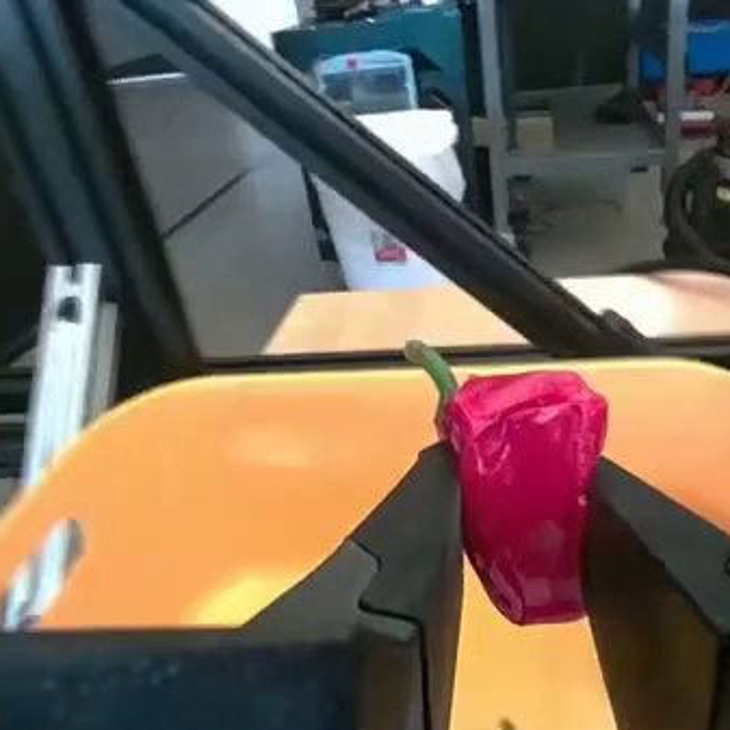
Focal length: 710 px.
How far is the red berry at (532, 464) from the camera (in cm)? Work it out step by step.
Real span ≈ 3.6 cm
Edge pixels: (506, 374), (577, 618)
Span in the image = √((577 − 506)² + (618 − 374)²) = 254 px
Distance from the camera = focal length × real span / span in the image = 710 × 3.6 / 254 = 10.1 cm
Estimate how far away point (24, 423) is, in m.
0.346
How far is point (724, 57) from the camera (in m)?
2.390
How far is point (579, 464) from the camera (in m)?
0.098
